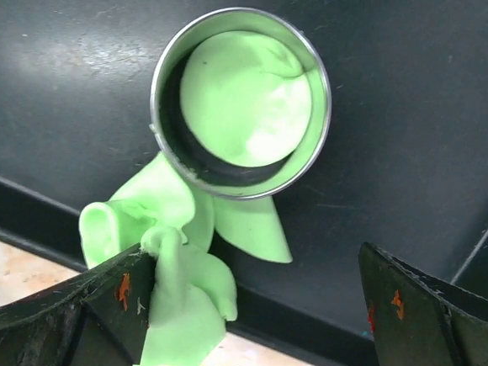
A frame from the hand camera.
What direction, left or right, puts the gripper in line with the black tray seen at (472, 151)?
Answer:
Measured against the claw, the black tray lies right.
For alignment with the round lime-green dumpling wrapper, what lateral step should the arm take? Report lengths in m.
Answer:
Relative to the jaws, the side-to-side position of the round lime-green dumpling wrapper is 0.006 metres to the left.
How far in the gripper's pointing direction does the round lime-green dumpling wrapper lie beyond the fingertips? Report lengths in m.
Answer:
The axial distance from the jaws to the round lime-green dumpling wrapper is 0.062 metres.
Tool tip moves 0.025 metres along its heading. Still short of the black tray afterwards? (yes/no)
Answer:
yes
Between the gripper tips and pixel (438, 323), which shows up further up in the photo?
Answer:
In the photo, the gripper tips appear further up.
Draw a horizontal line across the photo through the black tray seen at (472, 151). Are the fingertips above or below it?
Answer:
In the photo, the fingertips are below the black tray seen at (472, 151).
